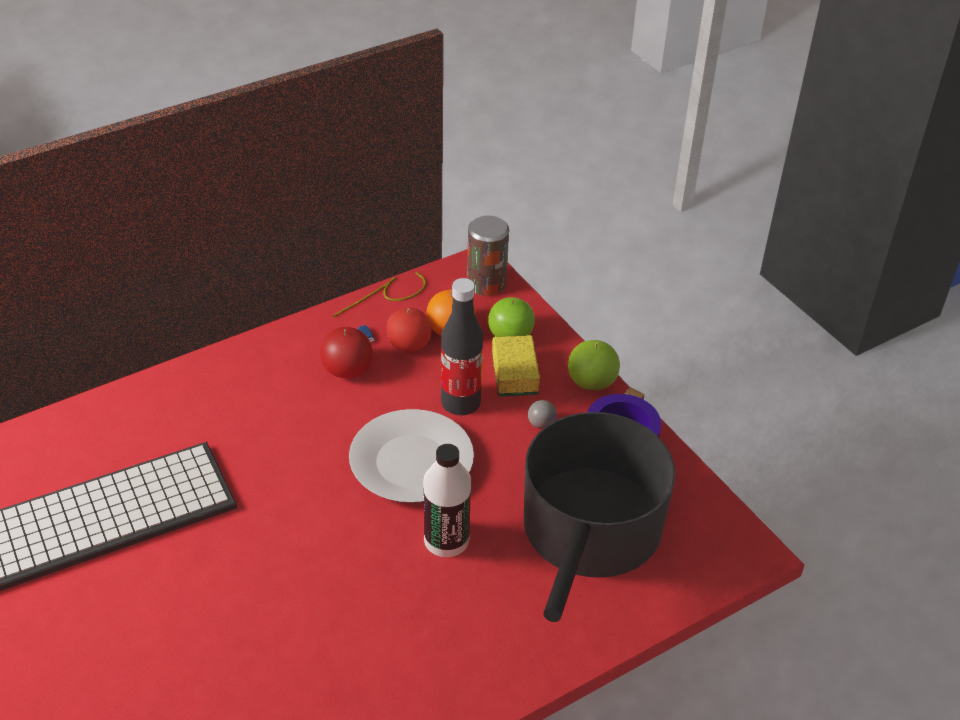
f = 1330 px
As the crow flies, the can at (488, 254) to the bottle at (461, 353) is 0.3 m.
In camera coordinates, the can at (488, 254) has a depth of 2.1 m.
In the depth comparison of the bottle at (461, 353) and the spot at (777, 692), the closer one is the bottle at (461, 353).
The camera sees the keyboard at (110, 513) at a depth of 1.8 m.
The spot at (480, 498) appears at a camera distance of 1.9 m.
